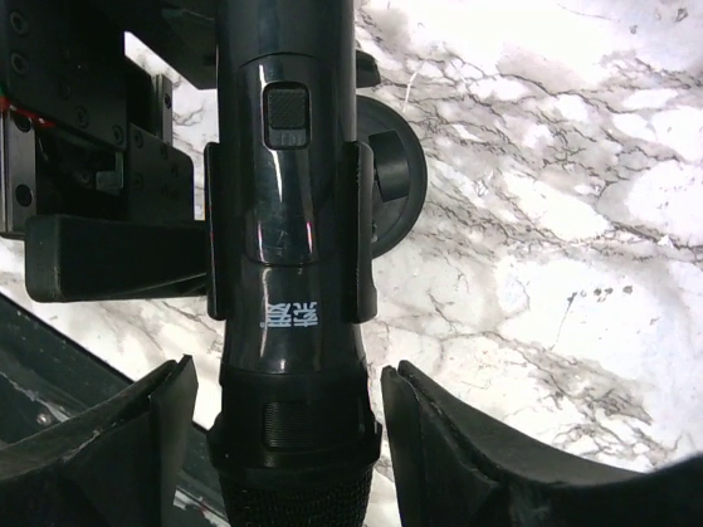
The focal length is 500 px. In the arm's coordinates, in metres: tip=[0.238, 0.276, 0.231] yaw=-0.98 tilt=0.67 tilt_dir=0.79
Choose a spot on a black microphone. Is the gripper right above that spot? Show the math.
Black microphone: at (297, 433)
Spot straight below the gripper: (291, 370)
Error right in the picture ~ 0.007 m
Error up in the picture ~ -0.005 m
Picture right, in the arm's axes = (cos(yaw), sin(yaw)) = (cos(-0.98), sin(-0.98)) = (0.557, -0.830)
Picture up, in the arm's axes = (-sin(yaw), cos(yaw)) = (0.830, 0.557)
Move = error right * picture right + error up * picture up = 0.007 * (0.557, -0.830) + (-0.005) * (0.830, 0.557) = (0.000, -0.009) m
New position = tip + move = (0.238, 0.276) + (0.000, -0.009) = (0.238, 0.267) m
Distance to move = sqrt(0.000**2 + (-0.009)**2) = 0.009 m
Lined up (within 0.02 m)? 0.009 < 0.02, so yes
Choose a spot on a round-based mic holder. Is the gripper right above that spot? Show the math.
Round-based mic holder: at (400, 162)
Spot straight below the gripper: (291, 370)
Error right in the picture ~ 0.032 m
Error up in the picture ~ 0.064 m
Picture right, in the arm's axes = (cos(yaw), sin(yaw)) = (cos(-0.98), sin(-0.98)) = (0.557, -0.830)
Picture up, in the arm's axes = (-sin(yaw), cos(yaw)) = (0.830, 0.557)
Move = error right * picture right + error up * picture up = 0.032 * (0.557, -0.830) + 0.064 * (0.830, 0.557) = (0.071, 0.009) m
New position = tip + move = (0.238, 0.276) + (0.071, 0.009) = (0.309, 0.285) m
Distance to move = sqrt(0.071**2 + 0.009**2) = 0.072 m
Lined up (within 0.02 m)? 0.072 >= 0.02, so no
